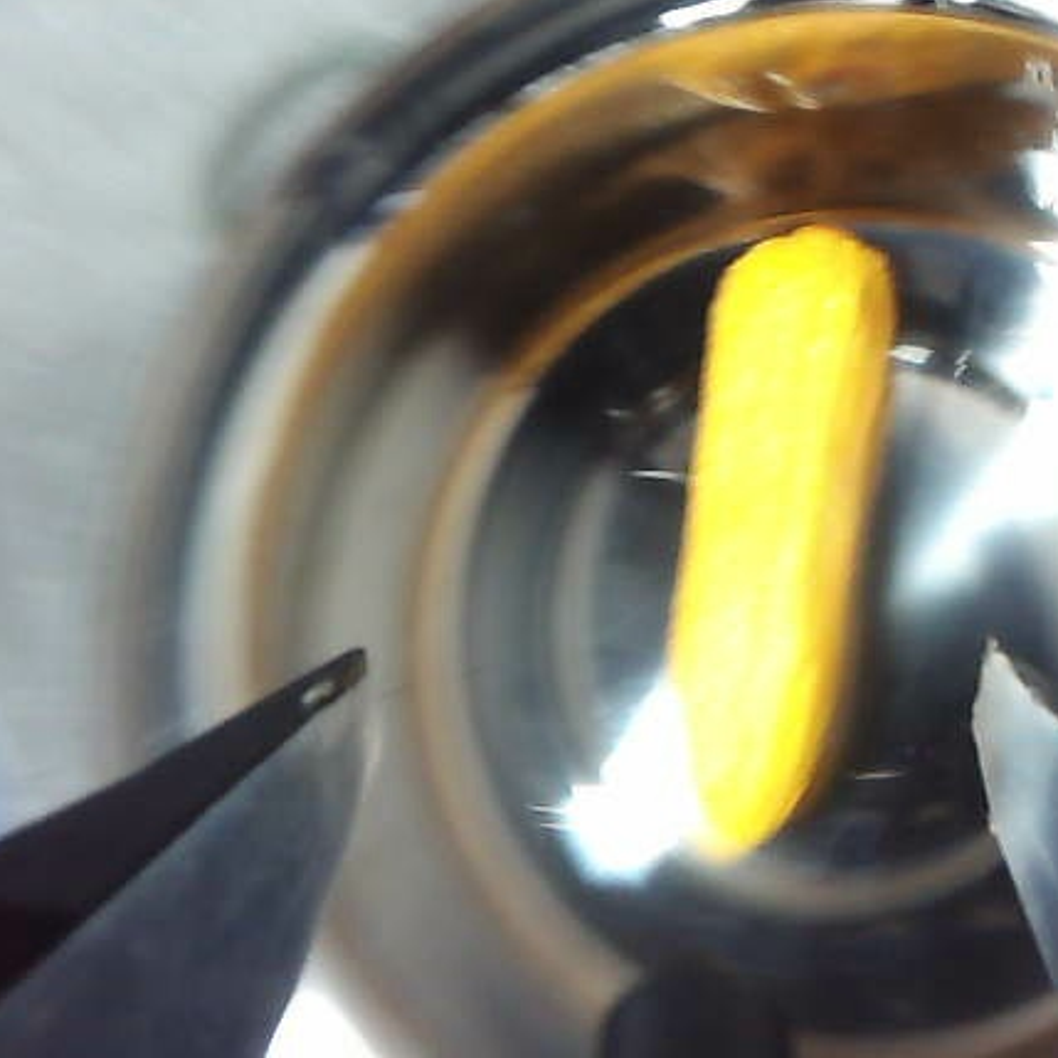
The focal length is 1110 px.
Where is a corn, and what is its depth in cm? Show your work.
Pixel: (787, 516)
Edges: (734, 859), (817, 226)
Apparent size = √((817 − 734)² + (859 − 226)²) = 638 px
Actual size ≈ 13.1 cm
Depth = focal length × actual size ÷ apparent size = 1110 × 13.1 ÷ 638 = 22.8 cm
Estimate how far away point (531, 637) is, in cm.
28.4
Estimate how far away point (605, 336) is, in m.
0.285
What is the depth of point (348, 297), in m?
0.232
